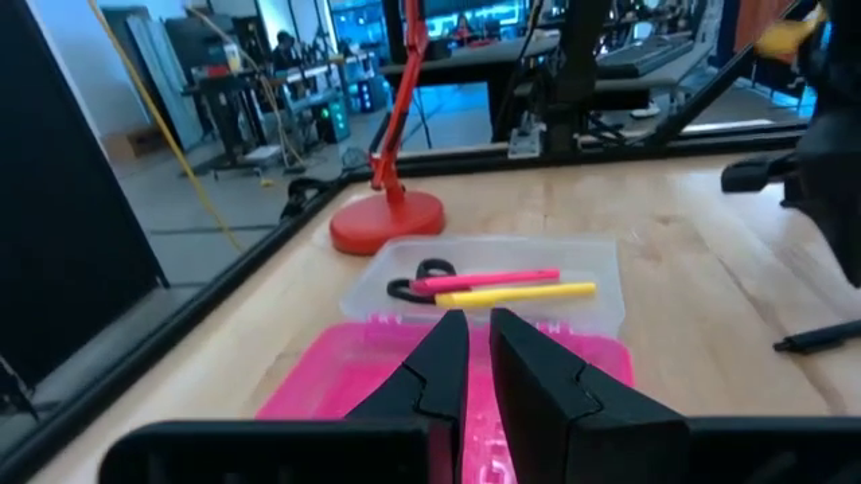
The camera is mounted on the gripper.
Is the dark pen seen at (805,343) leftwards compared to the claw?
[A] No [B] Yes
A

Is the pink tray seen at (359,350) leftwards compared to the claw?
[A] No [B] Yes
B

I need the distance from the fingertips to the yellow pen seen at (471,300).
[A] 11 in [B] 15 in [C] 29 in [D] 21 in
A

Given the gripper's current pointing direction, how far ahead of the fingertips is the dark pen seen at (805,343)?
[A] 6 in [B] 3 in [C] 12 in [D] 24 in
A

Looking through the gripper camera, what's the vertical distance between the gripper's aim line and the dark pen seen at (805,343)?
[A] 4 in down [B] 4 in up
A

